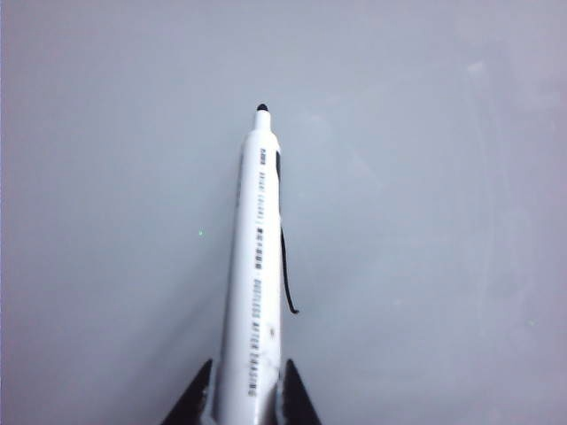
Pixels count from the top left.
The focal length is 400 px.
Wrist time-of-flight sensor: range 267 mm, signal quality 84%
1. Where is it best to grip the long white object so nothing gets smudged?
Around the middle of its body
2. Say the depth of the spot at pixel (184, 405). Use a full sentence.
The distance from the camera to the spot at pixel (184, 405) is 8.0 cm.
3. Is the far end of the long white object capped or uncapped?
It is uncapped, with its dark tip showing.
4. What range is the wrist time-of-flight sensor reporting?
The sensor is reporting a range of 267 mm.
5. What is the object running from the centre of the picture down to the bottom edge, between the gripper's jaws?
A white marker pen
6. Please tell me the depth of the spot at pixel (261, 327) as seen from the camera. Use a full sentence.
The estimated depth of the spot at pixel (261, 327) from the camera is 9.5 cm.
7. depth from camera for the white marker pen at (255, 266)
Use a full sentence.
In camera coordinates, the white marker pen at (255, 266) has a depth of 10.4 cm.
